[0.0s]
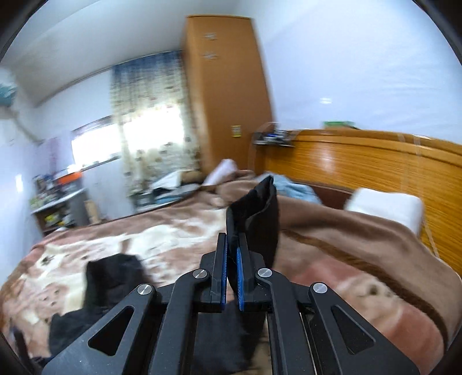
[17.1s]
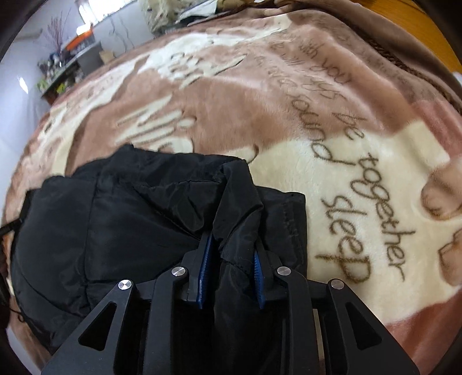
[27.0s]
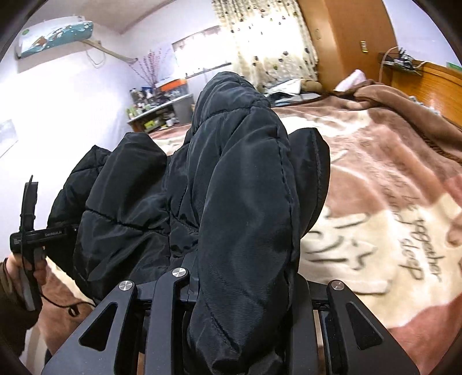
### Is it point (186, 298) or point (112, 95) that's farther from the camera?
Point (112, 95) sits farther back.

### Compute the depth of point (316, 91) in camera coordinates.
The depth is 130.5 cm.

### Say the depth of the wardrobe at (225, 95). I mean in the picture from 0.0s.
I'd estimate 115.1 cm.

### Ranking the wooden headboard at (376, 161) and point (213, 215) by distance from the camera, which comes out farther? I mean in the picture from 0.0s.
Point (213, 215) is deeper.

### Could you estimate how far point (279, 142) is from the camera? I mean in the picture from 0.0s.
Roughly 106.1 cm.

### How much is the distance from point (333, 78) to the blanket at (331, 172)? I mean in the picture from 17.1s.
It's about 20.1 cm.

